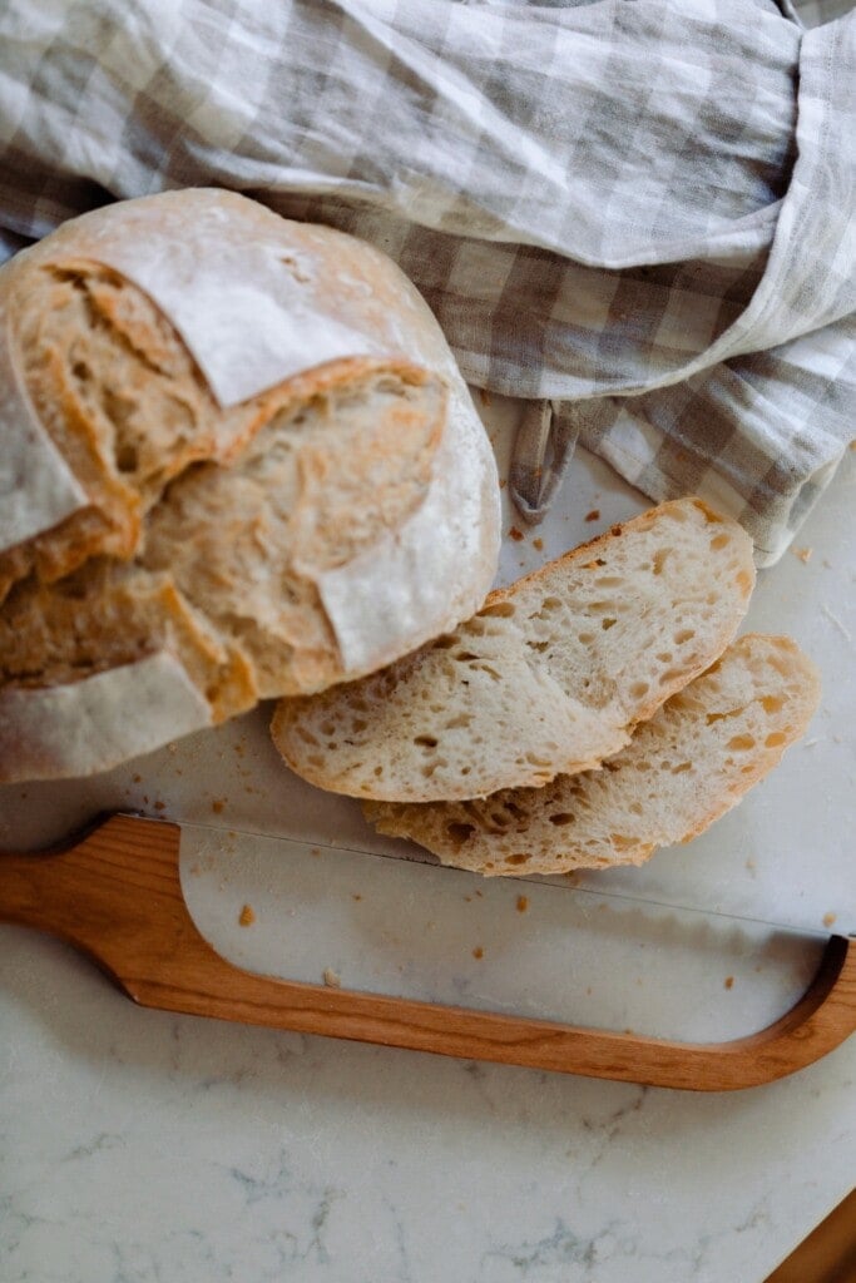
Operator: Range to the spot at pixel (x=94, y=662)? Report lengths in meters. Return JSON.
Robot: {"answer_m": 0.47}
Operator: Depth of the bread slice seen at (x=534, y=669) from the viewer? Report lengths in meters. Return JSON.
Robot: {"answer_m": 0.56}
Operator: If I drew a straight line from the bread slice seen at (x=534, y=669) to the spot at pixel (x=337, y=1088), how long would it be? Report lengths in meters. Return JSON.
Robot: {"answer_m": 0.16}
